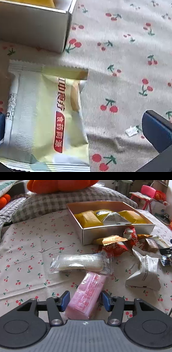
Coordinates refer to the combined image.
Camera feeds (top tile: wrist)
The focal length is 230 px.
Q: The box @ (x=14, y=22) — depth in cm?
A: 17.3
Q: Need to know the nearer one: pixel (x=149, y=60) or pixel (x=64, y=159).
A: pixel (x=64, y=159)
Q: If I'm looking through this camera, how far away is pixel (x=168, y=131) in cm?
A: 10.1
